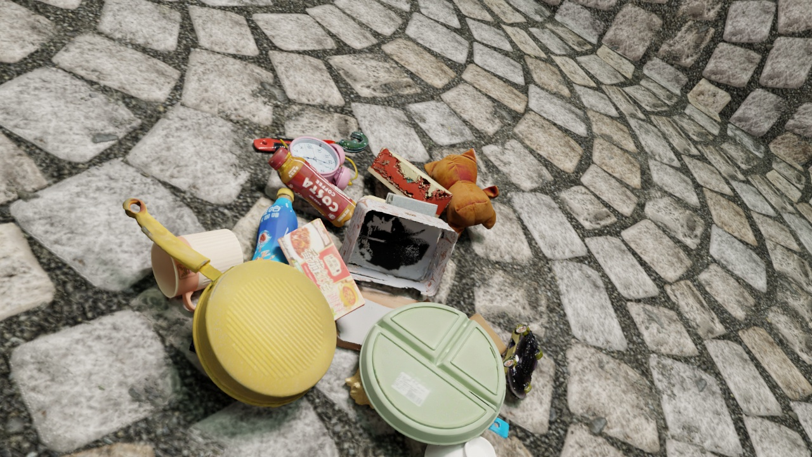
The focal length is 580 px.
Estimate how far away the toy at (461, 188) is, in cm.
123.6
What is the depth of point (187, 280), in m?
0.816
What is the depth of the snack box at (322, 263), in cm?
89.8
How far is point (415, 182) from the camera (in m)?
1.134
